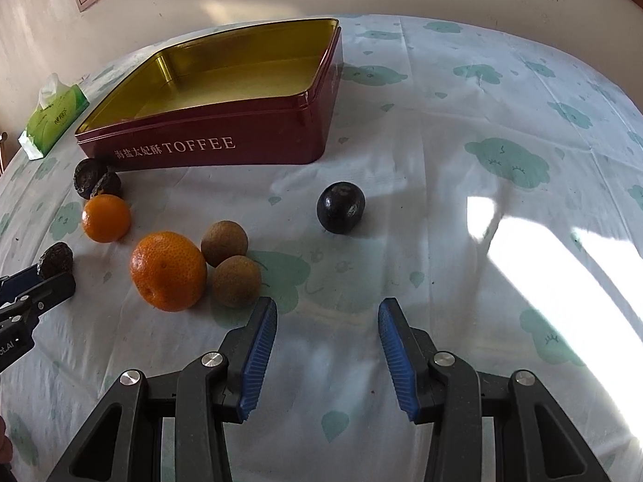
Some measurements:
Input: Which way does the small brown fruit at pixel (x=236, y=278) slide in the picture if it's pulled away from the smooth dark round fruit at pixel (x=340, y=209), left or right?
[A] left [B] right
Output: [A]
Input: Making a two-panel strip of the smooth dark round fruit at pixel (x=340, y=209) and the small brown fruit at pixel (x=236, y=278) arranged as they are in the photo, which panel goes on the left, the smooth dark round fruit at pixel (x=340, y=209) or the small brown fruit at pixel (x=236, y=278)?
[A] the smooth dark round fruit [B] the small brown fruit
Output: [B]
